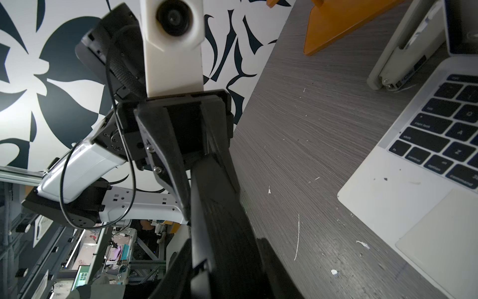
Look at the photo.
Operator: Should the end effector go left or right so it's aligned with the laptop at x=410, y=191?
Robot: Right.
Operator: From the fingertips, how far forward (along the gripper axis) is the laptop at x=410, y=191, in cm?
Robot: About 10.0 cm.
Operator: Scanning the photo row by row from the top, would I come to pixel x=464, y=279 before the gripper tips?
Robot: No.
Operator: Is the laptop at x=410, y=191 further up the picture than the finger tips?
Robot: Yes.
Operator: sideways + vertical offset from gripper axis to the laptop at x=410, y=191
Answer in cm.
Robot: Right by 21.9 cm; down by 4.4 cm.
